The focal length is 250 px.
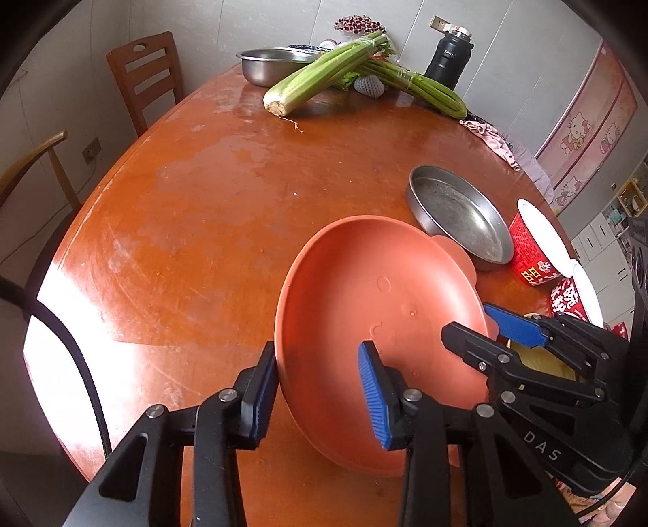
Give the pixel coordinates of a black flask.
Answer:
(450, 57)

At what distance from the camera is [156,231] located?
6.13 inches

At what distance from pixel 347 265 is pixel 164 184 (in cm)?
17.8

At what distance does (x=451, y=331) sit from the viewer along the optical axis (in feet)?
0.439

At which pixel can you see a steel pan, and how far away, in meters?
(458, 215), 0.238 meters

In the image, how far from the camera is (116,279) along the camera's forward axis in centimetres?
13.0

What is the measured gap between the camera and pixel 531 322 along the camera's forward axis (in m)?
0.118

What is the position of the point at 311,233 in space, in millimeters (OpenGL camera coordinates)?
(-7, 37, -182)

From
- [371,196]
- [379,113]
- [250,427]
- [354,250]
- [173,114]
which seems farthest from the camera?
[379,113]

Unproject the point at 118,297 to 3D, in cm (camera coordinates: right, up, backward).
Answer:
(-13.5, -0.9, -12.5)

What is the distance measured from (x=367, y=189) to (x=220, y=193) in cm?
13.4

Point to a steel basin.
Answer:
[276, 61]

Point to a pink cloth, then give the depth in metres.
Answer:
(494, 138), 0.446 metres

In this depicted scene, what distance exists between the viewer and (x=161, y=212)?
165mm

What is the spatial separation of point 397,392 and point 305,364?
5.3cm

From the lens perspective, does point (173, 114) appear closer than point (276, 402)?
No

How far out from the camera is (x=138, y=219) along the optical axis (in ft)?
0.518

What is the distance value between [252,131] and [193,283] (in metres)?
0.206

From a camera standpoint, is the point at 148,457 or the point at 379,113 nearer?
the point at 148,457

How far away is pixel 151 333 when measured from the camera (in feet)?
0.399

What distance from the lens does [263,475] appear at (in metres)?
0.099
